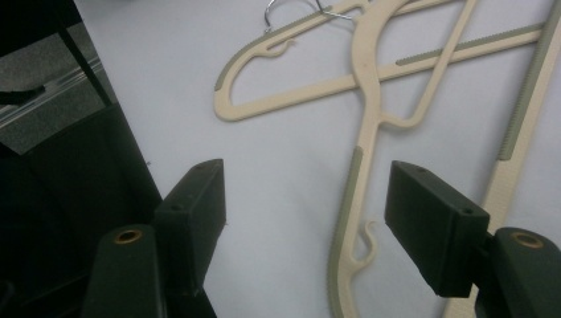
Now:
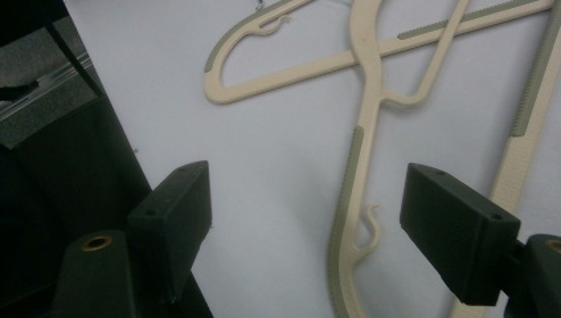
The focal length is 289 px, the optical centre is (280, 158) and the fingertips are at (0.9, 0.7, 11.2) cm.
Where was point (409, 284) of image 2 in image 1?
[402, 295]
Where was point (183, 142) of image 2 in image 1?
[193, 156]
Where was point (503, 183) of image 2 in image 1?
[491, 204]
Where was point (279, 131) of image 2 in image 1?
[284, 149]
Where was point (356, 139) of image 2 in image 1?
[356, 159]
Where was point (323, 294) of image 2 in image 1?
[323, 304]
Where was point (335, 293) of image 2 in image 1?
[333, 302]
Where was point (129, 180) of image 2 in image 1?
[139, 193]
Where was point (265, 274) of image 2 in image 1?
[269, 284]
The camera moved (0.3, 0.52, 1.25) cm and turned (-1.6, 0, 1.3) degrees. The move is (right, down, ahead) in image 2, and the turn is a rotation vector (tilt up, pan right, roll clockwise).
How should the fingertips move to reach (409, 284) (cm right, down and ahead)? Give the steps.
Match in image 1: (402, 295)
Lens distortion: small
Corrected for the turn = (402, 295) rotated by (1.6, 0, -1.3) degrees = (403, 282)
Shift in x = 403 - 409 = -6 px, too small to triangulate
Estimated depth ≈ 13.8 cm
Right of the camera = (x - centre x) * depth / focal length = (409 - 280) * 13.8 / 289 = 6.2 cm
Down from the camera = (y - centre y) * depth / focal length = (284 - 158) * 13.8 / 289 = 6.0 cm
Offset = (right, down, depth) - fingertips = (6.2, 6.0, 13.8) - (0.9, 0.7, 11.2) = (5.3, 5.3, 2.6) cm
Is that point where the fingertips would close? no
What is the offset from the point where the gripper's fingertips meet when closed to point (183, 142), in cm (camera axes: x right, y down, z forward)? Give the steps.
Match in image 1: (193, 156)
Lens distortion: small
Corrected for the turn = (193, 156) rotated by (1.6, 0, -1.3) degrees = (193, 150)
Shift in x = 193 - 183 = 10 px
Pixels from centre = 193 - 280 = -87 px
Depth = (focal length * move right - pixels from centre * move ahead) / shift = (289 * 0.3 - (-87) * 1.25) / 10 = (86.7 - (-108.75)) / 10 = 195.45 / 10 = 19.5 cm
Right of the camera = (x - centre x) * depth / focal length = (183 - 280) * 19.5 / 289 = -6.5 cm
Down from the camera = (y - centre y) * depth / focal length = (142 - 158) * 19.5 / 289 = -1.1 cm
Offset = (right, down, depth) - fingertips = (-6.5, -1.1, 19.5) - (0.9, 0.7, 11.2) = (-7.4, -1.8, 8.3) cm
Is that point where the fingertips would close? no
